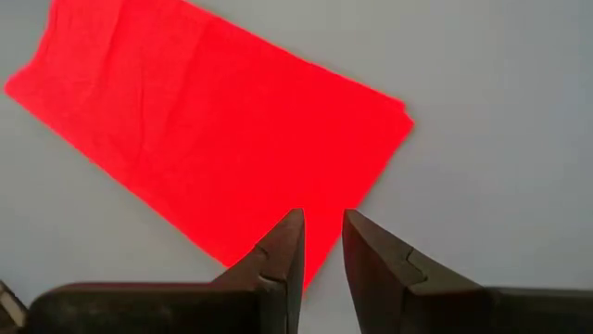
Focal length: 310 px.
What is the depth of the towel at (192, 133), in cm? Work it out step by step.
Actual size ≈ 21.8 cm
Edges: (151, 207), (250, 32)
Size in the image = √((250 - 151)² + (207 - 32)²) = 201 px
Depth = focal length · actual size / size in the image = 310 · 21.8 / 201 = 33.6 cm
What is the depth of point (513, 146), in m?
0.23
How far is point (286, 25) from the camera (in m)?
0.28
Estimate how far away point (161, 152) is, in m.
0.34
